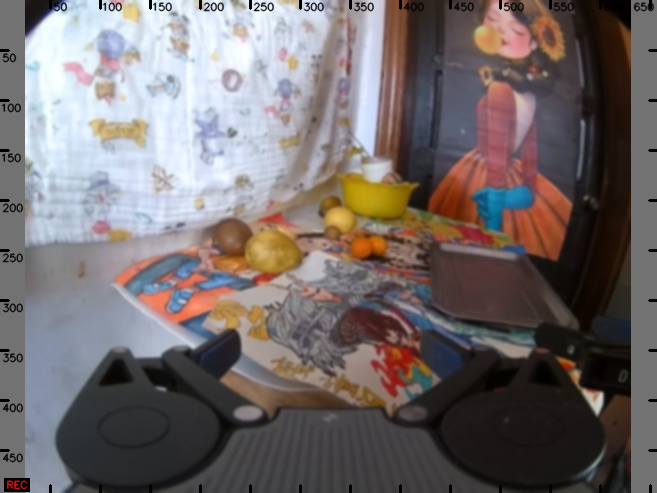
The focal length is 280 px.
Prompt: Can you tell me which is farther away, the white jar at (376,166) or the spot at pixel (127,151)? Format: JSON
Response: {"result": "white jar at (376,166)"}

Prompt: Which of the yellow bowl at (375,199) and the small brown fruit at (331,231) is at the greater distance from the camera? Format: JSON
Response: {"result": "yellow bowl"}

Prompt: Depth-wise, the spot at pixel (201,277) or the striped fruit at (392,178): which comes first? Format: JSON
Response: {"result": "spot at pixel (201,277)"}

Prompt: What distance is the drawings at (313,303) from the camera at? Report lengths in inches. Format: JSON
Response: {"result_in": 11.4}

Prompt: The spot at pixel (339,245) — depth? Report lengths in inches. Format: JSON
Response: {"result_in": 19.3}

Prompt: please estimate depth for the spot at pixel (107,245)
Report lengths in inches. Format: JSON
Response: {"result_in": 10.1}

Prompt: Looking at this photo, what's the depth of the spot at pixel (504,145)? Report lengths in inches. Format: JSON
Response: {"result_in": 32.7}

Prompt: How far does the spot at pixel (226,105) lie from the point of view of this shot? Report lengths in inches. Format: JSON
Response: {"result_in": 12.4}

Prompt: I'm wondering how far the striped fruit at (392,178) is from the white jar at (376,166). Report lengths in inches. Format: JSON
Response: {"result_in": 2.2}

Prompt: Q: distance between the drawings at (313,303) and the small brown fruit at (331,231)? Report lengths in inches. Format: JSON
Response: {"result_in": 9.6}

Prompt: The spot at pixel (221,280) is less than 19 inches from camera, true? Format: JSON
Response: {"result": true}

